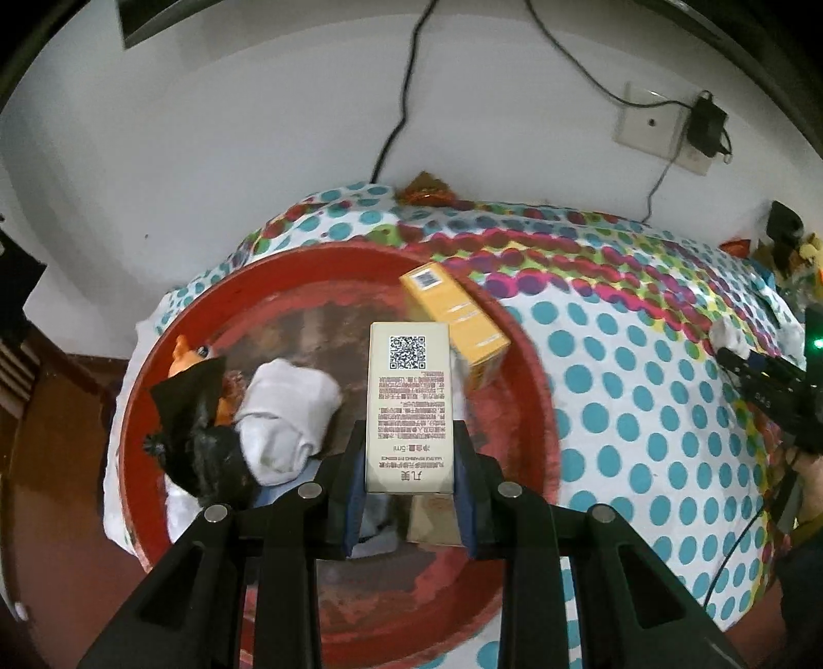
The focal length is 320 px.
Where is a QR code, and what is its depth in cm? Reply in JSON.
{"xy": [407, 352], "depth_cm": 11.1}
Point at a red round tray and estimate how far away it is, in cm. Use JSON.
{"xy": [540, 412], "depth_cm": 18.0}
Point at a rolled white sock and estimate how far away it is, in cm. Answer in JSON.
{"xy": [288, 417], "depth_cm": 17.4}
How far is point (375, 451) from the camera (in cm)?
9.8
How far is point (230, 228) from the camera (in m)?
0.413
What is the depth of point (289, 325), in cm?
26.6
